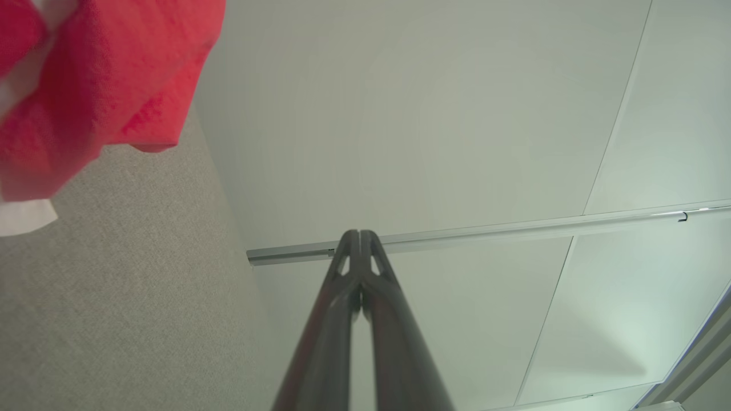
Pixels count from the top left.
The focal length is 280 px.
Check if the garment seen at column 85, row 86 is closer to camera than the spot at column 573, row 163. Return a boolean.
true
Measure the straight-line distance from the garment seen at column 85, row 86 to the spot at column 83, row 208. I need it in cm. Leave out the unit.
12.1
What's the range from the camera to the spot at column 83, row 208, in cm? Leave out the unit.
16.8
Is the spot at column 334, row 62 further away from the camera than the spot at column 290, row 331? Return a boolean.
false
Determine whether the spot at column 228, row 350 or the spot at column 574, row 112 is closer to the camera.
spot at column 228, row 350
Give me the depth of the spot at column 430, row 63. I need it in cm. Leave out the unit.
59.8
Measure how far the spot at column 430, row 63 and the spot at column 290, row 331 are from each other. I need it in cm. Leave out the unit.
89.0
